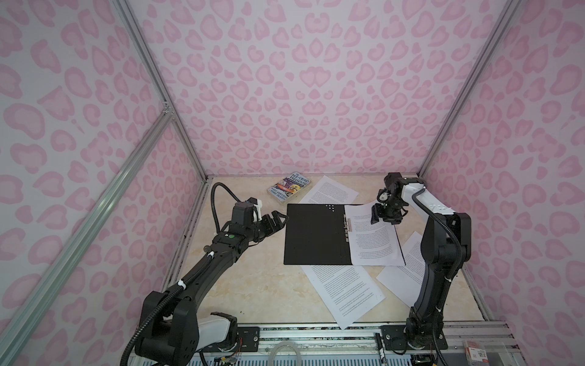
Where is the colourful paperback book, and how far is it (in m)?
(290, 185), 1.159 m
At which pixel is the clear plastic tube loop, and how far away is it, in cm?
(299, 360), 71.2 cm
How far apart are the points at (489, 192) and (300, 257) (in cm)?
74.8
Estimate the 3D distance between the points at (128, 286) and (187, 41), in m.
0.852
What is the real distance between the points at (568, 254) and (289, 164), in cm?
102.9
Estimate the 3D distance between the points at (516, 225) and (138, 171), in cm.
125.0
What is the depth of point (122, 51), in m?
0.725
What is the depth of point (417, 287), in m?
0.858
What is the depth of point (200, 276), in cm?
48.5
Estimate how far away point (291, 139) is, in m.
1.105
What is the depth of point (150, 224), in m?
0.853
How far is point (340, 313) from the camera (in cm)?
80.0
